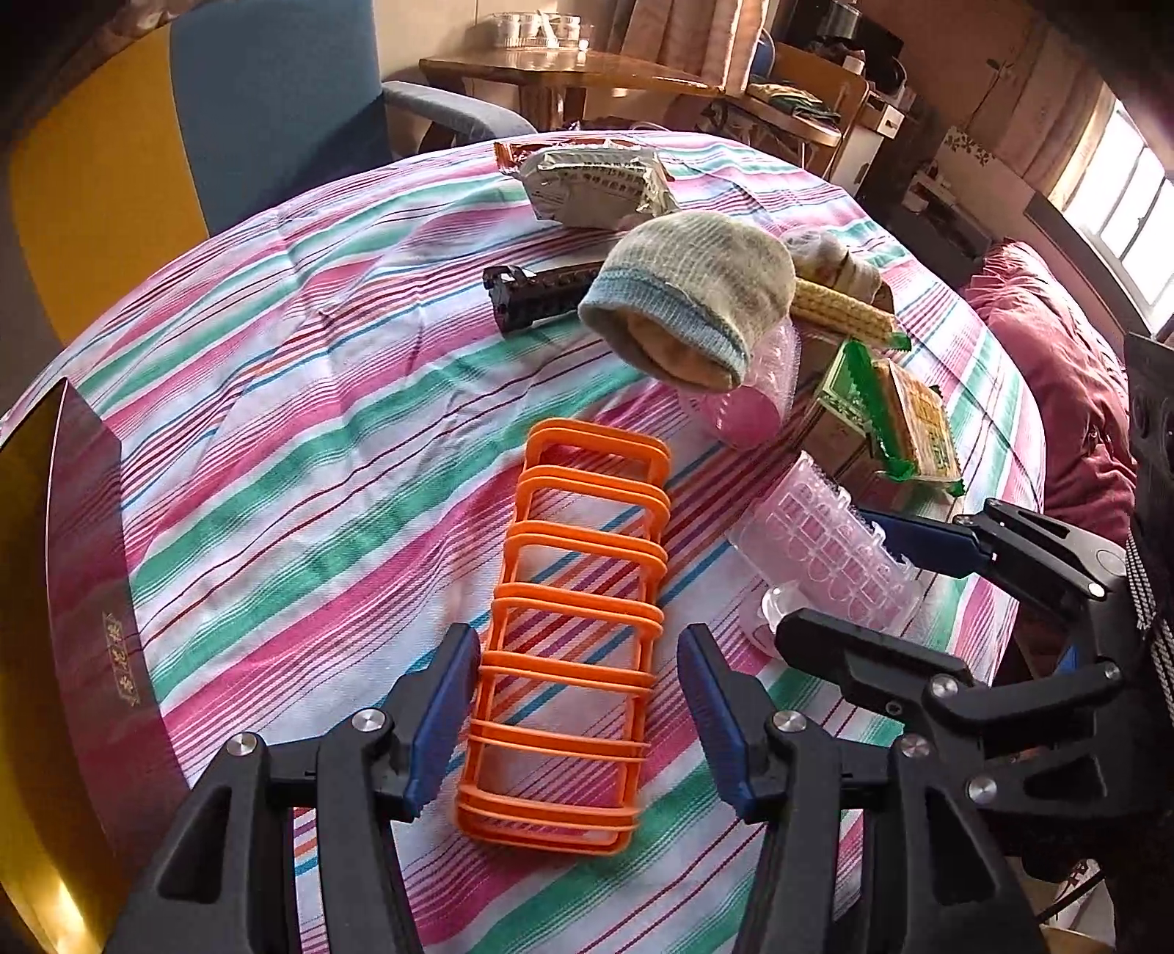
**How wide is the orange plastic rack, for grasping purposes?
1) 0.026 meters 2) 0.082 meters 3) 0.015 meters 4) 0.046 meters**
4) 0.046 meters

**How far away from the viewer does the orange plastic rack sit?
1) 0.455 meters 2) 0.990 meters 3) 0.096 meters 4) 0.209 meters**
3) 0.096 meters

